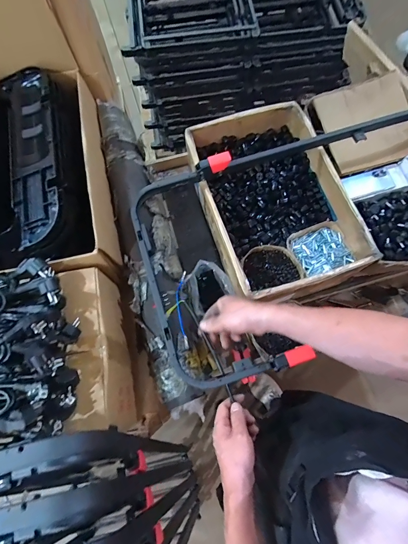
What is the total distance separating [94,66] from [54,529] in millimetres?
1000

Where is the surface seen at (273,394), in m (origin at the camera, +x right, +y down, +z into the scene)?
(0.309, 0.545, 1.304)

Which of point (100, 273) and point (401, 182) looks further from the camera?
point (401, 182)

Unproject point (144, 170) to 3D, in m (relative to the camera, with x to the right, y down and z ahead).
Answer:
(-0.160, -0.275, 0.790)

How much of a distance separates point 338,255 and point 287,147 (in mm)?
365

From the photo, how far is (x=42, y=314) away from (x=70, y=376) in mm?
127

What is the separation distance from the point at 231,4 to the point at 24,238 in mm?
1666

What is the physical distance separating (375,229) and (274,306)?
52.6cm

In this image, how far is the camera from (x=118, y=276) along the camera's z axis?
73.4 centimetres

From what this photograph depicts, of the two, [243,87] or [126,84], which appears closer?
[243,87]

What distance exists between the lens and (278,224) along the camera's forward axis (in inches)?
34.47

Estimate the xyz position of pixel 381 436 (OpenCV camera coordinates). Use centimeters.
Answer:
(22.3, 20.7, 36.7)

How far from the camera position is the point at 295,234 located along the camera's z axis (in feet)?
2.71

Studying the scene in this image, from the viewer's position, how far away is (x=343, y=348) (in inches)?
18.09

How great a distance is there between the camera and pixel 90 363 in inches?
22.58

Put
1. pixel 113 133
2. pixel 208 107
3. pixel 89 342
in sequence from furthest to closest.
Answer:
pixel 208 107 → pixel 113 133 → pixel 89 342

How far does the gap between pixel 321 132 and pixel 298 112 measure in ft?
0.35

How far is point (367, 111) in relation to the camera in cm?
90.7

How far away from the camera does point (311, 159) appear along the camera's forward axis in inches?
34.42

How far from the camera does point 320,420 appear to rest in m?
0.57

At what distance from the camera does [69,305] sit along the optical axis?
609 mm

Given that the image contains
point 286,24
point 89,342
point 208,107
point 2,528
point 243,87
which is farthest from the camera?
point 286,24

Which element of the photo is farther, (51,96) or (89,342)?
(51,96)
